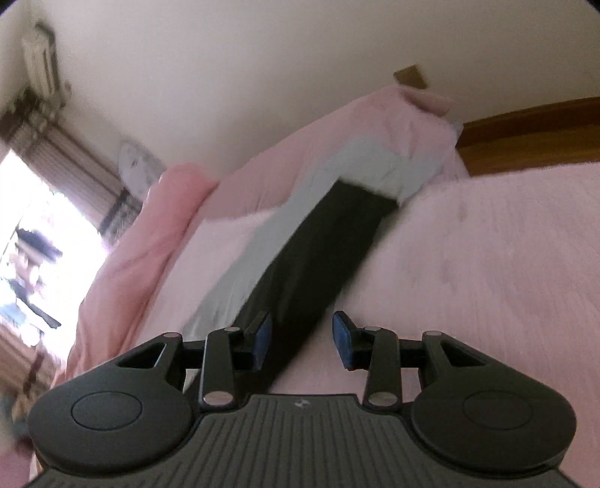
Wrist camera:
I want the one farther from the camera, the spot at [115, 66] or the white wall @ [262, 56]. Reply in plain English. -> Comparing how far the spot at [115, 66] and the white wall @ [262, 56] are from the camera, the farther is the spot at [115, 66].
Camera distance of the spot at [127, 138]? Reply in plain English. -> The distance between the camera and the spot at [127, 138] comes out to 186.5 centimetres.
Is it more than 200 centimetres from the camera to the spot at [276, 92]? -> nope
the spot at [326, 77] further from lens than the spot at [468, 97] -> yep
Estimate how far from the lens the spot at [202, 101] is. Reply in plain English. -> In this image, the depth of the spot at [202, 101] is roughly 123.0 centimetres.
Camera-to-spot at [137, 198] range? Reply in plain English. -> The distance between the lens and the spot at [137, 198] is 208.1 centimetres.
